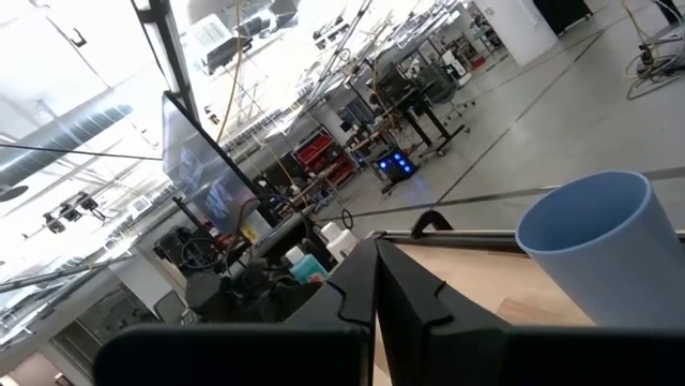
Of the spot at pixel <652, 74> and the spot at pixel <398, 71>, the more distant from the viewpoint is the spot at pixel <398, 71>.
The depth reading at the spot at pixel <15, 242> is 406 centimeters.
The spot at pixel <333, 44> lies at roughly 500 centimeters from the camera.
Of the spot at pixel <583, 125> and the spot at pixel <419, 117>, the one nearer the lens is the spot at pixel <583, 125>.
